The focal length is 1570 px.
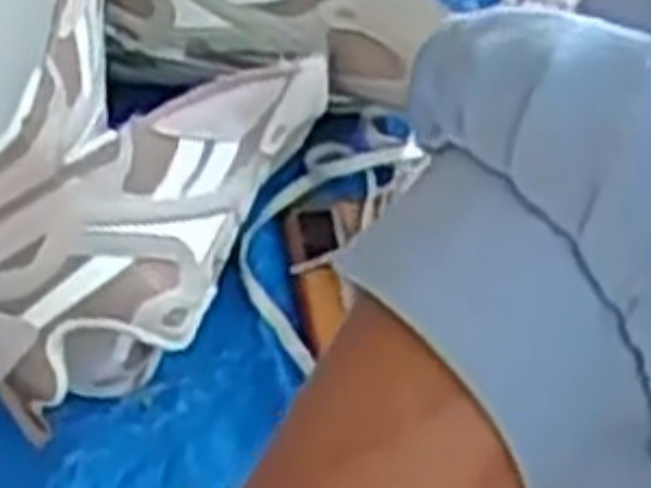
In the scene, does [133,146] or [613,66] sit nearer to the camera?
[613,66]

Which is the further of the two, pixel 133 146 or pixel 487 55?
pixel 133 146

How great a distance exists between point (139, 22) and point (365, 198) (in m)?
0.164

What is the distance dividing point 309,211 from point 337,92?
0.237 ft

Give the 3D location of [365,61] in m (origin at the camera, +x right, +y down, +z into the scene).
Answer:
(0.022, -0.099, 0.855)

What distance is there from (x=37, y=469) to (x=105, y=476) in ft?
0.110

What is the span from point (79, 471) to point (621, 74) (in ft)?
1.790

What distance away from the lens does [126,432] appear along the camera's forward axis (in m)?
0.802

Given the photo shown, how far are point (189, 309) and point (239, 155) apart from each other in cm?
8.9

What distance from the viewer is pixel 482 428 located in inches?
11.04

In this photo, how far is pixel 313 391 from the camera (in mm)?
287

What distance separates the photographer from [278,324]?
2.777 feet

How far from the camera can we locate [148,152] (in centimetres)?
73.8

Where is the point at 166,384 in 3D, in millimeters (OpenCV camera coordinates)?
(-83, 73, 822)

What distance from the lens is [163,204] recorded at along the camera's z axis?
73.5cm

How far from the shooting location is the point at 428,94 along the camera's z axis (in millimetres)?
319

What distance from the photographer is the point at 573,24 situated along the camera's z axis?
0.300 meters

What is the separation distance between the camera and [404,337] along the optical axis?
0.937ft

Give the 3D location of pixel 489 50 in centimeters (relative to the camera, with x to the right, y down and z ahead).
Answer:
(3.1, -3.7, 30.3)

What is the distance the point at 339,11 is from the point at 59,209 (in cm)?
22.4
